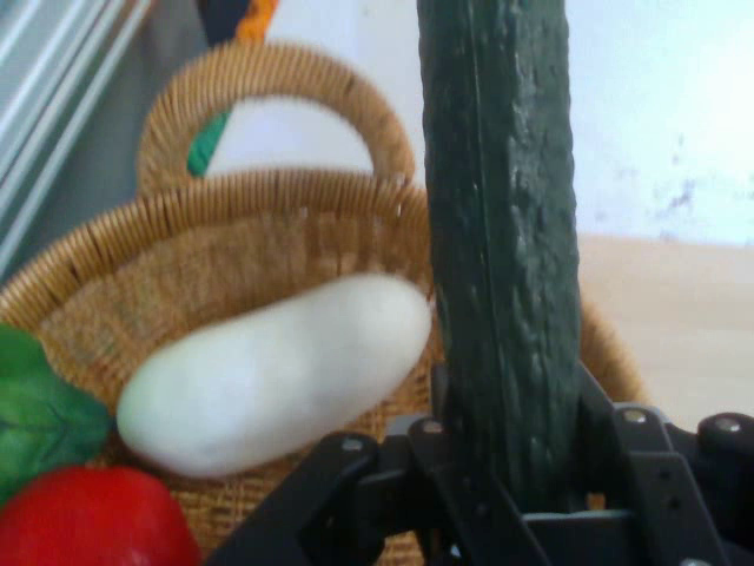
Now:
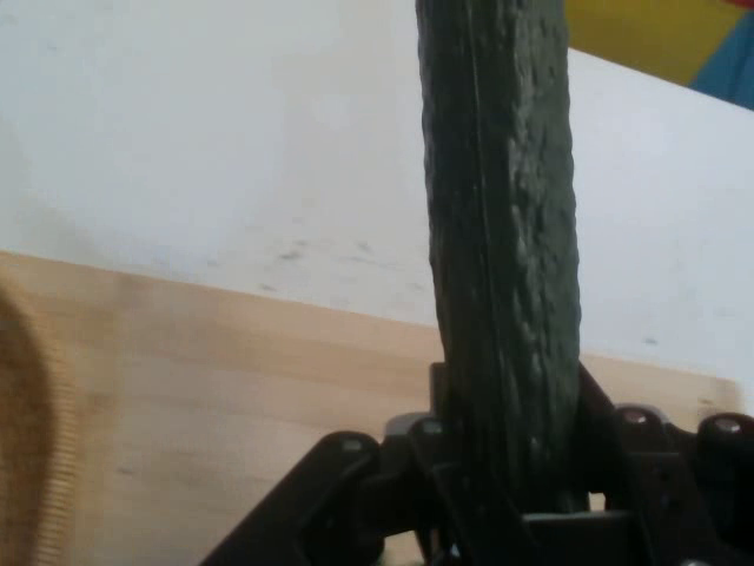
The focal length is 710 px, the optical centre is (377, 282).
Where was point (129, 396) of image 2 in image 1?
hidden
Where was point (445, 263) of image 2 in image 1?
moved
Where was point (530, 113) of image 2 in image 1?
moved
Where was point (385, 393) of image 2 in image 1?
out of view
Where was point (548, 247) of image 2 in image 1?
moved
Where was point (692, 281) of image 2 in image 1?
out of view
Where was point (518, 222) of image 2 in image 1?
moved
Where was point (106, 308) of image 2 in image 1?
hidden
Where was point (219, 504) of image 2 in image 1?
hidden
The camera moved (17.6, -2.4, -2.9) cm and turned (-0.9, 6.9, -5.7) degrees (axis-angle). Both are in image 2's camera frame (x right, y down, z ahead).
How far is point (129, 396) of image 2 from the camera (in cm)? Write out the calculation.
In image 1: hidden, so can't triangulate
Depth by eye ≈ 37.0 cm
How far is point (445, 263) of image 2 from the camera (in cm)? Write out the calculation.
In image 1: it moved, so can't triangulate
Depth by eye ≈ 14.5 cm
